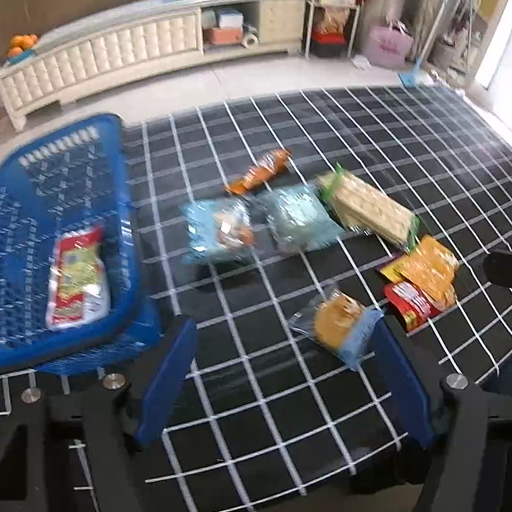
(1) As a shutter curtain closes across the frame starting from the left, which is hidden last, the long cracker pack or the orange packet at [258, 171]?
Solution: The long cracker pack
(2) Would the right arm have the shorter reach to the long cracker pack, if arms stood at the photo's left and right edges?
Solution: Yes
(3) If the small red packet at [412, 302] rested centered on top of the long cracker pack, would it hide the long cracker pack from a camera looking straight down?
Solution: No
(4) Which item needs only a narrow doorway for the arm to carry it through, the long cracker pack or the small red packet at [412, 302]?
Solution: The small red packet
